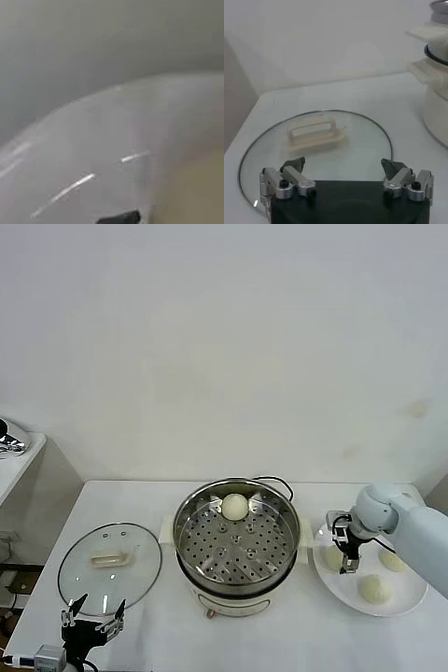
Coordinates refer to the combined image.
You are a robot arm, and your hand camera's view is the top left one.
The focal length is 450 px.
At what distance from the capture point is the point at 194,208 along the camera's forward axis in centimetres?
23.2

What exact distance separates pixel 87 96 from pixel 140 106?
0.026 m

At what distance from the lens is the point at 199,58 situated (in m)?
0.240

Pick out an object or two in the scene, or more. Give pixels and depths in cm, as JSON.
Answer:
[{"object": "plate", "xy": [21, 211], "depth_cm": 23.3}]

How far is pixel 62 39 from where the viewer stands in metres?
0.244

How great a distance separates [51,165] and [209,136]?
78 mm

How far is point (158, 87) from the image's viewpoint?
214mm

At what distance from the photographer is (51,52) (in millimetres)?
245

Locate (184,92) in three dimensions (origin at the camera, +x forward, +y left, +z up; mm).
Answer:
(214, -35, 9)

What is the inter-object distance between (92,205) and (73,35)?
0.287 ft

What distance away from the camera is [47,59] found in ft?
0.804

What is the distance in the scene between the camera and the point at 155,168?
0.230 meters

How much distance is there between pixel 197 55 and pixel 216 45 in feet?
0.038

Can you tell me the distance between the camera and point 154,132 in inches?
8.83

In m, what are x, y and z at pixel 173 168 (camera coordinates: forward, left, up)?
(0.229, -0.032, -0.029)
